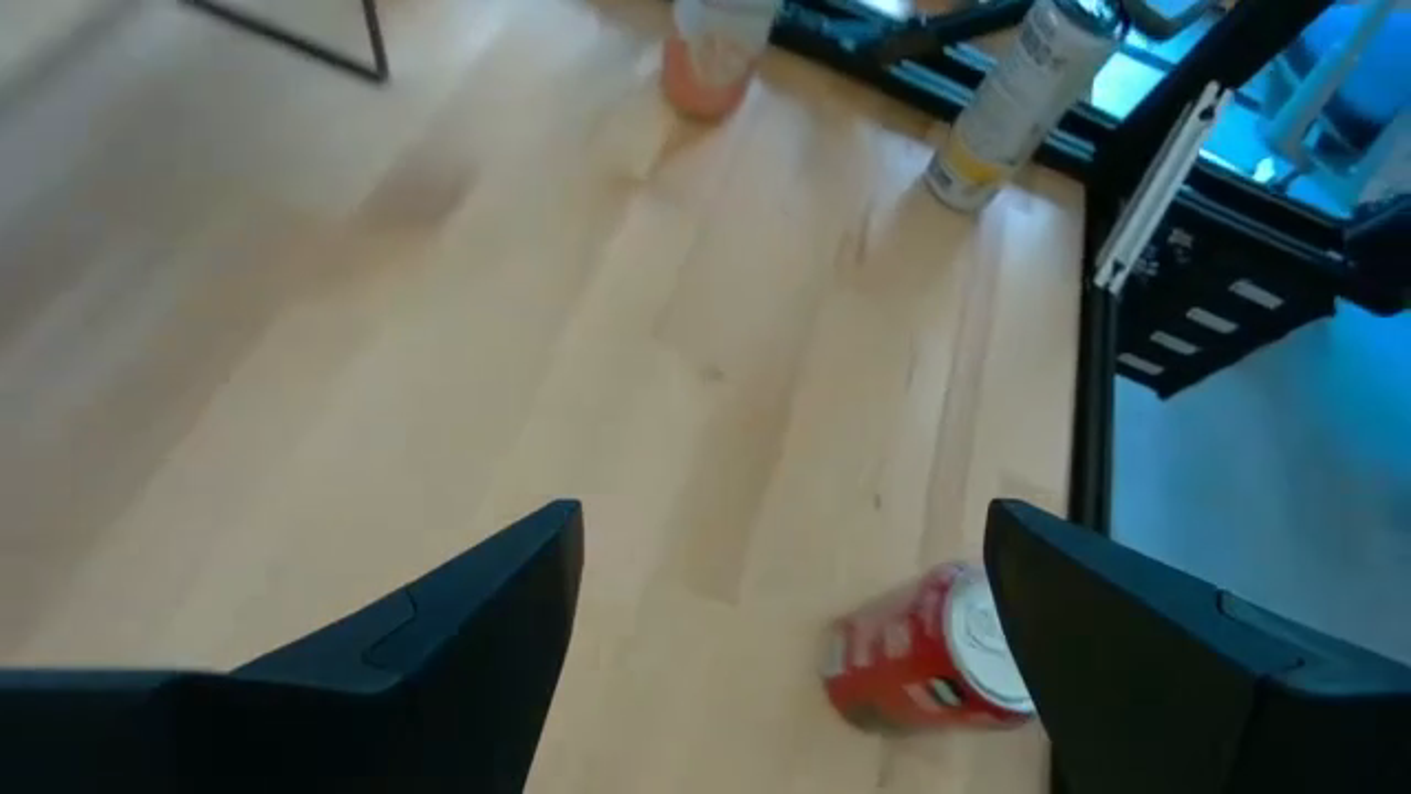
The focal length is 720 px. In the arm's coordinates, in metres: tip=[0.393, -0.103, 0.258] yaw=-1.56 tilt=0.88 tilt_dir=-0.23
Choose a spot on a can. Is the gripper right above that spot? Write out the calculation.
Can: pixel (1061, 51)
Where the gripper would land: (585, 704)
Gap right in the image: about 0.235 m
Gap up in the image: about 0.346 m
Image right, in the arm's axes = (cos(yaw), sin(yaw)) = (cos(-1.56), sin(-1.56)) = (0.011, -1.000)
Image up, in the arm's axes = (-sin(yaw), cos(yaw)) = (1.000, 0.011)
Move = gap right * image right + gap up * image up = 0.235 * (0.011, -1.000) + 0.346 * (1.000, 0.011) = (0.349, -0.231) m
Goal = tip + move = (0.393, -0.103) + (0.349, -0.231) = (0.742, -0.334) m
Length of the move = sqrt(0.349^2 + (-0.231)^2) = 0.419 m
Lined up (within 0.02 m)? 0.419 >= 0.02, so no
